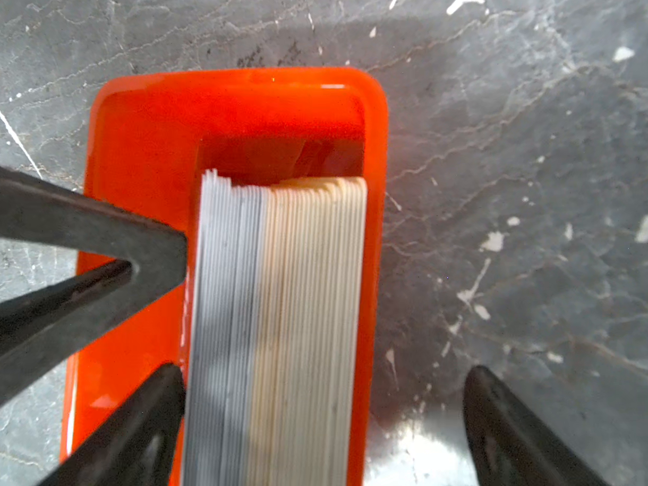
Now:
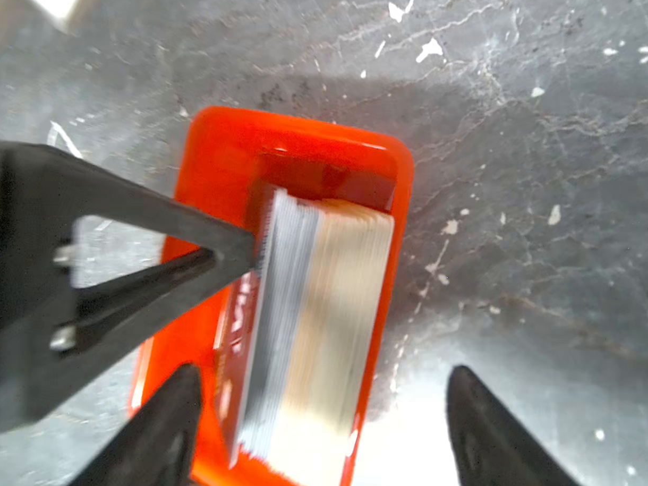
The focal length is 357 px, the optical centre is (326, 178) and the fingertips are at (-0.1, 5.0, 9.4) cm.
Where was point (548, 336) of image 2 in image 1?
[633, 398]
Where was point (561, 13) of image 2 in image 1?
out of view
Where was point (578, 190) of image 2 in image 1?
out of view
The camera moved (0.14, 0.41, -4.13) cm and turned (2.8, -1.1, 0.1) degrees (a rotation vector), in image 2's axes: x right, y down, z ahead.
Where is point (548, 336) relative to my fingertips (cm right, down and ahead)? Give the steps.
Same point in image 1: (633, 398)
Lens distortion: small
Without the rotation = (633, 398) rotated by (-2.8, 1.1, -0.1) degrees = (656, 426)
Shift in x = 656 − 548 = 108 px
Pixels from centre = 656 − 326 = 330 px
Depth = (focal length × move right − pixels from centre × move ahead) / shift = (357 × 0.14 − 330 × (-4.13)) / 108 = (49.98 − (-1362.9)) / 108 = 1412.88 / 108 = 13.1 cm
Right of the camera ≈ 8.2 cm
Down from the camera ≈ 5.5 cm
Offset = (right, down, depth) − fingertips = (8.2, 5.5, 13.1) − (-0.1, 5.0, 9.4) = (8.3, 0.5, 3.7) cm
Between the fingers? no
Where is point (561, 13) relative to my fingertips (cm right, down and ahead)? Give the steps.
Same point in image 1: out of view, so can't triangulate
Estimated depth ≈ 14.0 cm
Right of the camera ≈ 9.3 cm
Down from the camera ≈ -6.1 cm
Offset = (right, down, depth) − fingertips = (9.3, -6.1, 14.0) − (-0.1, 5.0, 9.4) = (9.4, -11.1, 4.6) cm
Between the fingers? no
